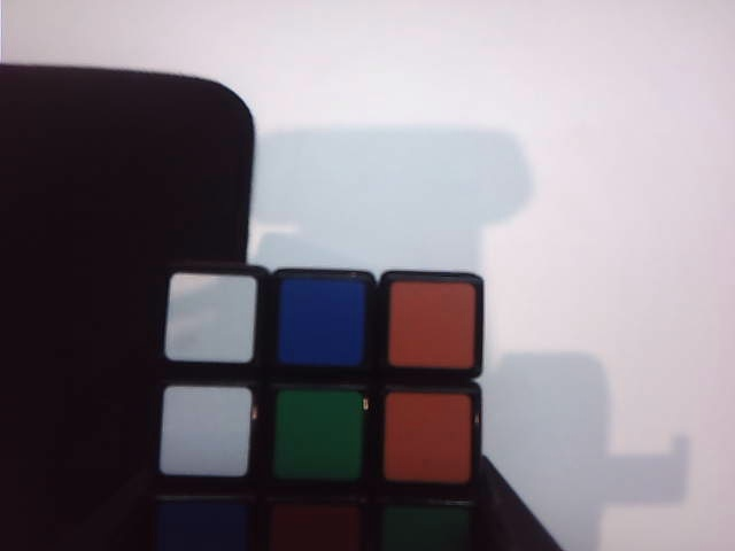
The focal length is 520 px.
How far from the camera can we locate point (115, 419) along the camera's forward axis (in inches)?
5.84

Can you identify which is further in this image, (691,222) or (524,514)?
(691,222)

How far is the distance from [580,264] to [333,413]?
97 mm

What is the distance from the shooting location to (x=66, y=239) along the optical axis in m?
0.149

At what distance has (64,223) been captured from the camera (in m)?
0.150

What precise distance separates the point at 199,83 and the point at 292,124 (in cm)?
2.9

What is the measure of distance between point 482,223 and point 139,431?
0.116 metres

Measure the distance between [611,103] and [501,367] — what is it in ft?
0.283

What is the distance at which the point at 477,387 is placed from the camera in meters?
0.097

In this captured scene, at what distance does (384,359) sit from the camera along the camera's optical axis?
9.6cm

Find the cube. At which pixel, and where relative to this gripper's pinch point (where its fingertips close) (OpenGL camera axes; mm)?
(319, 409), offset (-1, 13, 1)

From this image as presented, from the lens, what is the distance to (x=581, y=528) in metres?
0.155

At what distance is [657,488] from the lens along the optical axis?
0.156m

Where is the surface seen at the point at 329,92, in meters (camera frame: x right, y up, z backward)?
(-0.013, 0.054, -0.156)

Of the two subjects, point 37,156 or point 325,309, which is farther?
point 37,156

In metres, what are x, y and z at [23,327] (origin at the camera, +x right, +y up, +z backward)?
(-0.099, -0.015, -0.148)

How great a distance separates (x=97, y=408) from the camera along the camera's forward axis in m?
0.148
